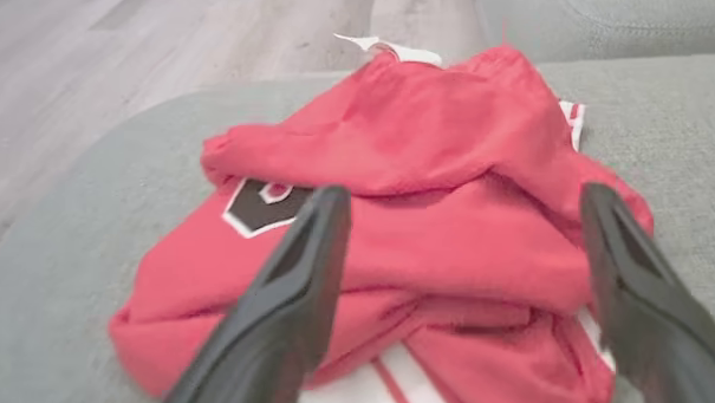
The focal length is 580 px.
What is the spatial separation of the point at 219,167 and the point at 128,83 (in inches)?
46.08

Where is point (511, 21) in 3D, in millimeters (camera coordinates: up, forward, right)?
(244, 747, 208)

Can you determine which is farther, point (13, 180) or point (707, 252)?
point (13, 180)

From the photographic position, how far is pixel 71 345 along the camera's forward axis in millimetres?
253

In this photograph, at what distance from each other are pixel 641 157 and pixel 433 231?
144 millimetres

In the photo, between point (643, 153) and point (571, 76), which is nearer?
point (643, 153)

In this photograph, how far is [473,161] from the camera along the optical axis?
205mm

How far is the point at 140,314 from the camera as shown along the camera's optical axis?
0.747 feet

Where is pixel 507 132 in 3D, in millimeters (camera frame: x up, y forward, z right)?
(27, 221, 59)

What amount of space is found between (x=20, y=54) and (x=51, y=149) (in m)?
0.532

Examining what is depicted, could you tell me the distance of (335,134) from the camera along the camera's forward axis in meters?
0.255

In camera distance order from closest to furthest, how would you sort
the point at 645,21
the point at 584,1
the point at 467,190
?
the point at 467,190 → the point at 645,21 → the point at 584,1

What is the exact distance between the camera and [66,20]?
5.532ft

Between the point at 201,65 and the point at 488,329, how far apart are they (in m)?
1.268

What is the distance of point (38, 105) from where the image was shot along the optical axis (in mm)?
1288

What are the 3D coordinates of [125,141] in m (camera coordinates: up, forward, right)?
(0.040, 0.401, -0.146)

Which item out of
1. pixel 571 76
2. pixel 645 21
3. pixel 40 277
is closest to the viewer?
pixel 40 277

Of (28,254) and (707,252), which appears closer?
(707,252)

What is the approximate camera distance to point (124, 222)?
318 millimetres

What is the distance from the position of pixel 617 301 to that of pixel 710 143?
240mm

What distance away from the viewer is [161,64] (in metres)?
1.381

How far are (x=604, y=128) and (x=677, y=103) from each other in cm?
5.6

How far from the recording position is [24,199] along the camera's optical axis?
1.027 meters
